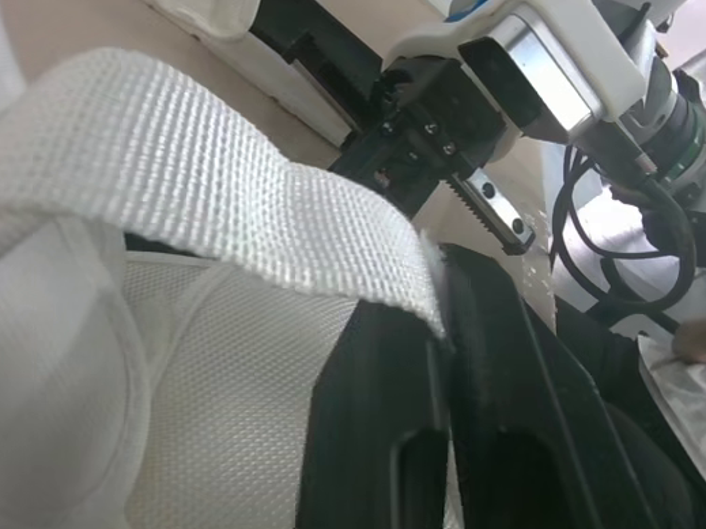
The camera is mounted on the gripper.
* **pixel (591, 29) or pixel (471, 38) farther away:** pixel (471, 38)
* **pixel (472, 499) distance from lens:** 6 cm
* **pixel (543, 174) camera depth:** 47 cm
* **pixel (543, 174)–pixel (316, 56) distance:** 31 cm
* **farthest of pixel (271, 206) and pixel (316, 56):** pixel (316, 56)
* **lens-to-pixel (572, 70) distance:** 14 cm
